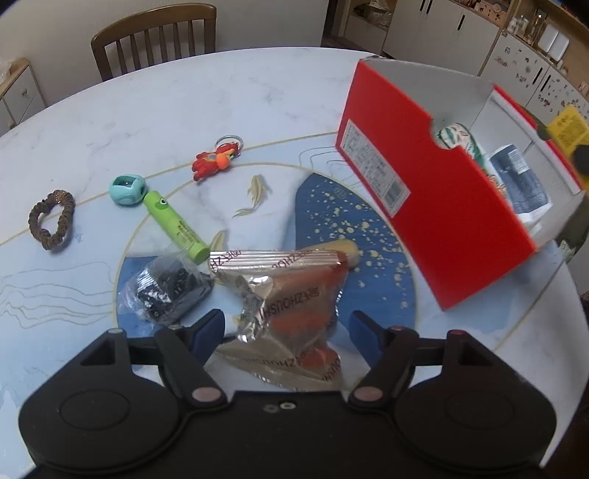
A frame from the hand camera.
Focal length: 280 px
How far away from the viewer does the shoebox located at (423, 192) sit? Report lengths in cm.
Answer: 19
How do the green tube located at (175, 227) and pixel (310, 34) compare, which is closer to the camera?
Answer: green tube located at (175, 227)
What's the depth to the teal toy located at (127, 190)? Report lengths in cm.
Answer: 21
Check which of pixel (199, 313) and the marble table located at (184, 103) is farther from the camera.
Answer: marble table located at (184, 103)
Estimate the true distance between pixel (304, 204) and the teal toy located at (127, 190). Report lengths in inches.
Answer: 6
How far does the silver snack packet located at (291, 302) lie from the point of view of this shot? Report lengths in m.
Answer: 0.14
